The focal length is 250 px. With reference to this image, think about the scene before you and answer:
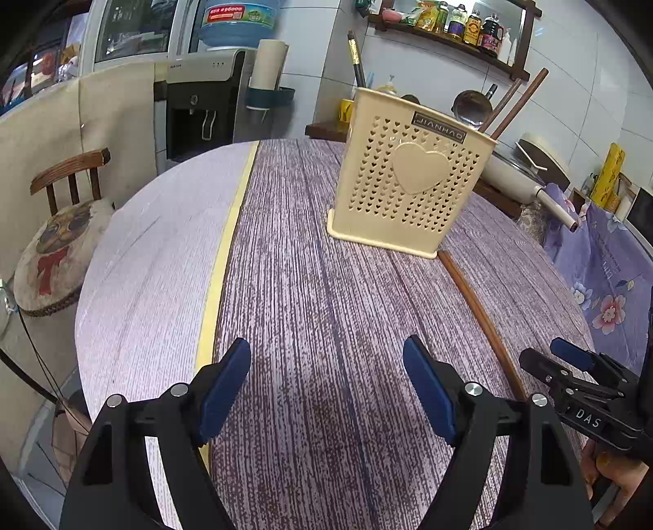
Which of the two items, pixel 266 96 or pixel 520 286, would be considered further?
pixel 266 96

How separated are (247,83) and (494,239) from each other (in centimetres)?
75.7

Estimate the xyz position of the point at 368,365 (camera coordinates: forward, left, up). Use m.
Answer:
(0.163, -0.029, -0.063)

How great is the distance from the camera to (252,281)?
197 mm

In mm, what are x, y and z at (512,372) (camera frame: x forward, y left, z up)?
(173, -173, -93)

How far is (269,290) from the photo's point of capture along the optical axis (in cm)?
19.4

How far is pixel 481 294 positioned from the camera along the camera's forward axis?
248 millimetres

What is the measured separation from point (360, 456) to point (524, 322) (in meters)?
0.25

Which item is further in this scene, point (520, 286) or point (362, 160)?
point (520, 286)

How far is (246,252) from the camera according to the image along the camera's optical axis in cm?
22.0

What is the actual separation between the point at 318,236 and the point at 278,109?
80.2 cm

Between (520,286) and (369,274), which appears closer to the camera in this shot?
(369,274)

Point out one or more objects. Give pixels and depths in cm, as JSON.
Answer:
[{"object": "metal ladle", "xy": [472, 107], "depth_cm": 18.7}]

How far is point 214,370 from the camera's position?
8.2 cm

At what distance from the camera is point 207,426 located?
61mm

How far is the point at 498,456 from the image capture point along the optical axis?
115 mm

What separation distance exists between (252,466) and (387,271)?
201 mm

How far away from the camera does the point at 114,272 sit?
165 mm
